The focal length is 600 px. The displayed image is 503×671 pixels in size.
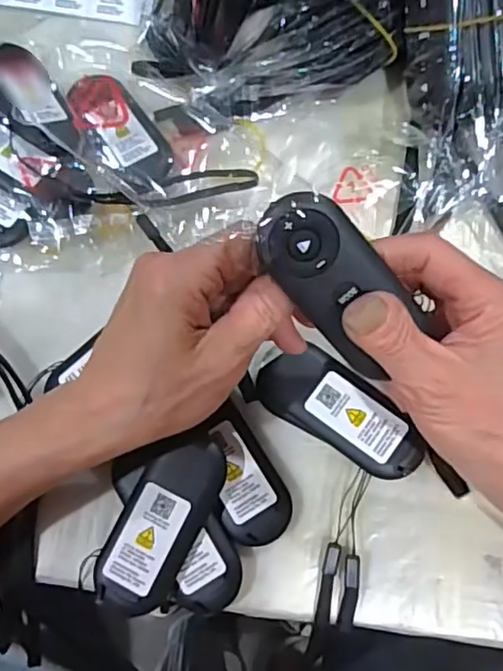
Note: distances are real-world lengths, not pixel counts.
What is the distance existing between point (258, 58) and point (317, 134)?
0.059 m

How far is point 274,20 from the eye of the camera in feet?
1.217

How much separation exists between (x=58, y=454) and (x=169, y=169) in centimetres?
19.8

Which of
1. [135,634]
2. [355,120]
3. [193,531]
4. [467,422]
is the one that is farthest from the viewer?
[135,634]

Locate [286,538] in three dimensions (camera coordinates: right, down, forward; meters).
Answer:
(0.018, 0.107, 0.314)

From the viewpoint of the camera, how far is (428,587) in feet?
1.009

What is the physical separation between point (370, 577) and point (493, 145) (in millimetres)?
262

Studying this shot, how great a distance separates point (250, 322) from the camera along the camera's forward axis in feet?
0.836

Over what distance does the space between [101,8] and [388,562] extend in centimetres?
40.2

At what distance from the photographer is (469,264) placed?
0.826 ft

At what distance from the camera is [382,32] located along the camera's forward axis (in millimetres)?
378

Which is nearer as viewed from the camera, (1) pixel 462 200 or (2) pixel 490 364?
(2) pixel 490 364

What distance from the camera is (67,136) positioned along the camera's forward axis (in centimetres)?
36.8

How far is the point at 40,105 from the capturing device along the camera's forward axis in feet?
1.219

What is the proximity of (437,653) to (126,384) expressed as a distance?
38.3 cm

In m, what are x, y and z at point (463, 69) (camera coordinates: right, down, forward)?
(0.123, -0.154, 0.358)

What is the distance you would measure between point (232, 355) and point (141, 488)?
0.098 meters

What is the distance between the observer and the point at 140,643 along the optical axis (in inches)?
33.79

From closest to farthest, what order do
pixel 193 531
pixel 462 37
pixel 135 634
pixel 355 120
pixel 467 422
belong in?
pixel 467 422, pixel 193 531, pixel 462 37, pixel 355 120, pixel 135 634

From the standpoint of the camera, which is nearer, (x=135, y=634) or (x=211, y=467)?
(x=211, y=467)

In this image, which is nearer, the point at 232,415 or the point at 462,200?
the point at 232,415

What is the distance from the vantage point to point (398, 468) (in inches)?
12.05

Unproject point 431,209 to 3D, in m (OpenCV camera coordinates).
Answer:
(0.110, -0.077, 0.375)
